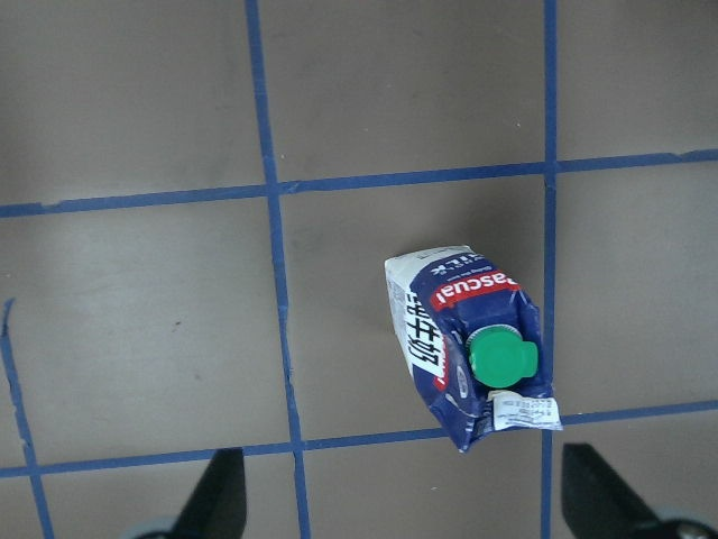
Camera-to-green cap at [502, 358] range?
Around 27.4 centimeters
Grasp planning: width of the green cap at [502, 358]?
Around 3.5 centimeters
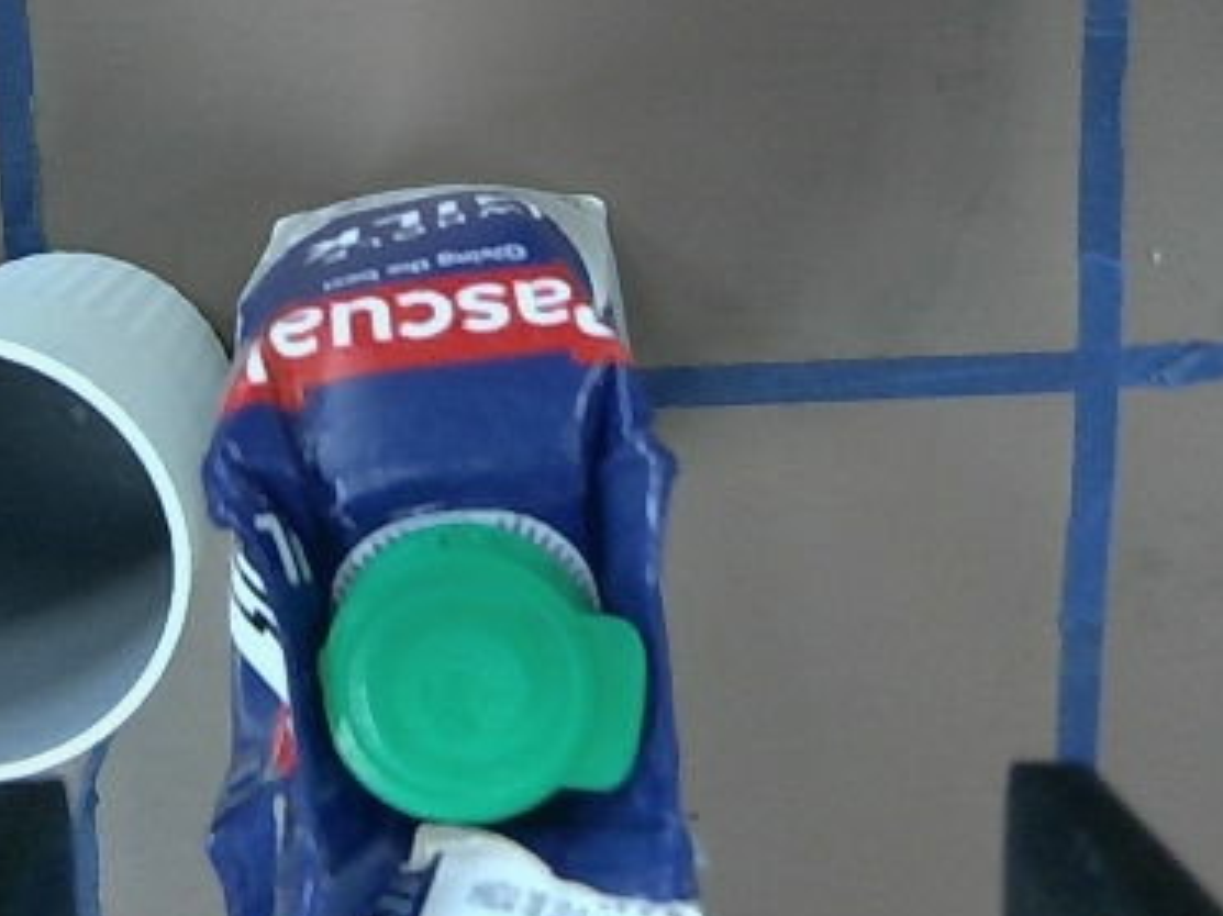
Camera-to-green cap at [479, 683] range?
Around 16.3 centimeters
